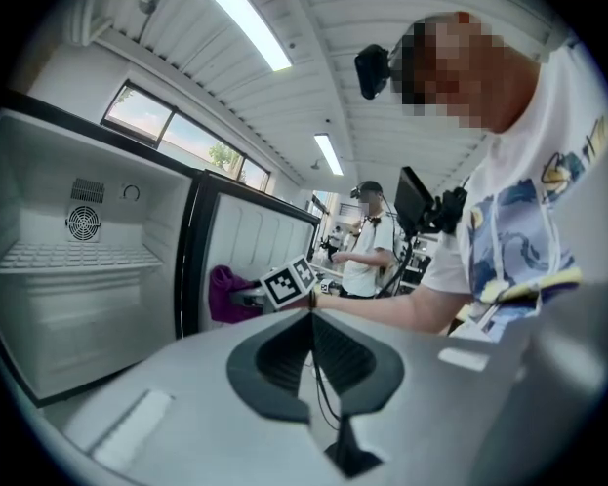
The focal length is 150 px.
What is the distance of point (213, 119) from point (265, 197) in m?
2.859

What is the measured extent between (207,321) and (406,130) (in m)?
2.643

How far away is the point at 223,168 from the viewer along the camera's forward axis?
270.0 centimetres

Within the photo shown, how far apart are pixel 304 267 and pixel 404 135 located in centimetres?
249.3

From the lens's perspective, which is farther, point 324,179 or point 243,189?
point 324,179

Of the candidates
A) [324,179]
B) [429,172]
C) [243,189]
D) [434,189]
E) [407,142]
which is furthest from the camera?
[324,179]

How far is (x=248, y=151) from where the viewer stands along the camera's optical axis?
2.873 metres

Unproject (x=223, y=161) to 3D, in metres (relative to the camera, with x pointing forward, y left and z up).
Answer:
(2.645, 1.696, 1.714)

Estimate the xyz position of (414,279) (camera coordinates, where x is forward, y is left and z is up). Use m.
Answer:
(3.062, -2.732, -0.921)

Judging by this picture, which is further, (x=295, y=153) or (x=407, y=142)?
(x=295, y=153)

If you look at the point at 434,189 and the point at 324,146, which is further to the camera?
the point at 434,189

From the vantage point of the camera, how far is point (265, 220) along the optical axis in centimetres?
37.6

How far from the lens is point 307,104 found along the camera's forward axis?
61.94 inches

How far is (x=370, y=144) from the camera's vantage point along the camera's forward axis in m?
2.060

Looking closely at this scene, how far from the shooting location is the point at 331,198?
420.9 cm

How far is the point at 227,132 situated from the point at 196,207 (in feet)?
9.897

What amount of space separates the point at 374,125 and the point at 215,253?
2442 millimetres

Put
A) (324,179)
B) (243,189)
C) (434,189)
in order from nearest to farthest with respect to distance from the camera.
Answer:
(243,189)
(434,189)
(324,179)

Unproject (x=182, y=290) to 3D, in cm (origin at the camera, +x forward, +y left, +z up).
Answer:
(25.2, 25.7, -10.0)

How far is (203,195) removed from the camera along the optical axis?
240 millimetres

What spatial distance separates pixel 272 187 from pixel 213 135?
1.854m

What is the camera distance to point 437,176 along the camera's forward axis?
2.067 meters

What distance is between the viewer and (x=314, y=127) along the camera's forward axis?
2042 millimetres
